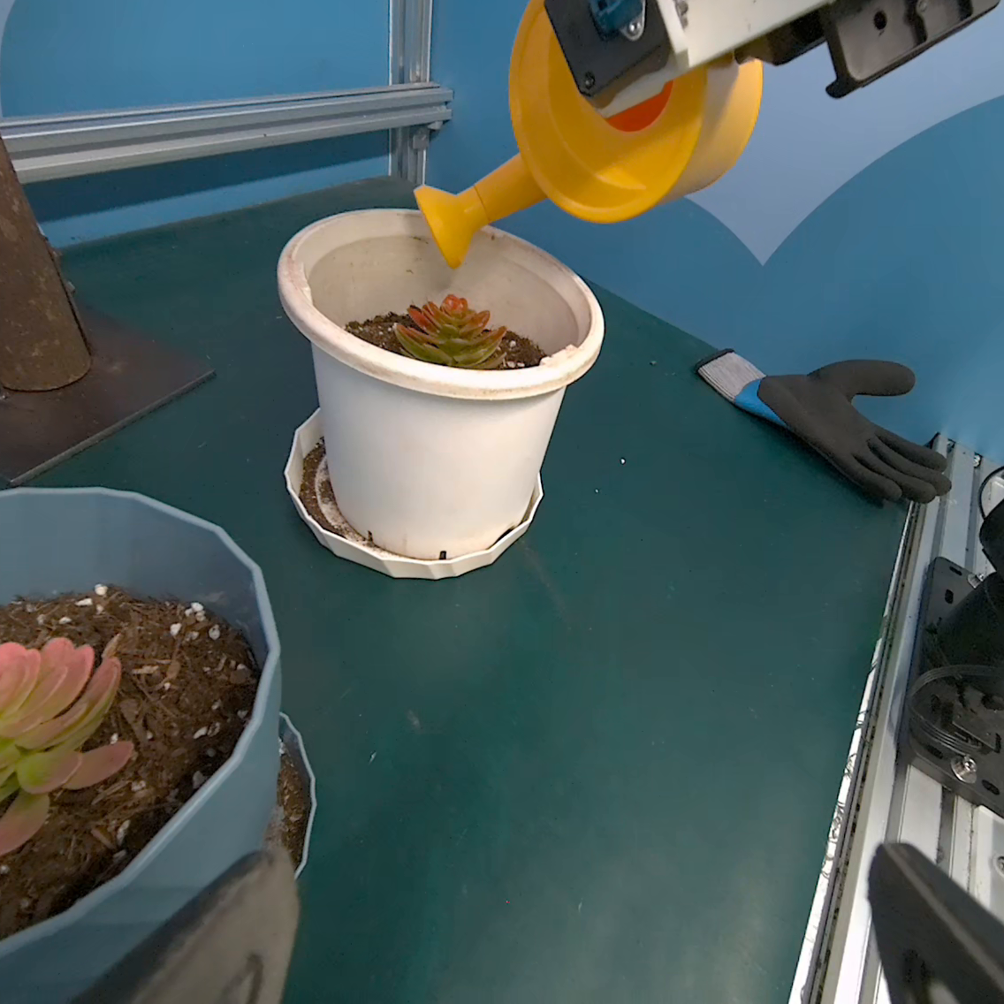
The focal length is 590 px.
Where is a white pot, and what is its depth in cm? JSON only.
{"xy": [436, 440], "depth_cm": 29.1}
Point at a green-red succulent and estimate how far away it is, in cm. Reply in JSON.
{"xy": [452, 334], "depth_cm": 31.7}
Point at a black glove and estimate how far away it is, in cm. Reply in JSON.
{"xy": [848, 420], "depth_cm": 54.3}
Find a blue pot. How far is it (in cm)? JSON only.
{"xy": [114, 567], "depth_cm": 21.5}
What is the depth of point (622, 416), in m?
0.517
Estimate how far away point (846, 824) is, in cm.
32.6
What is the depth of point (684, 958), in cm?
26.5
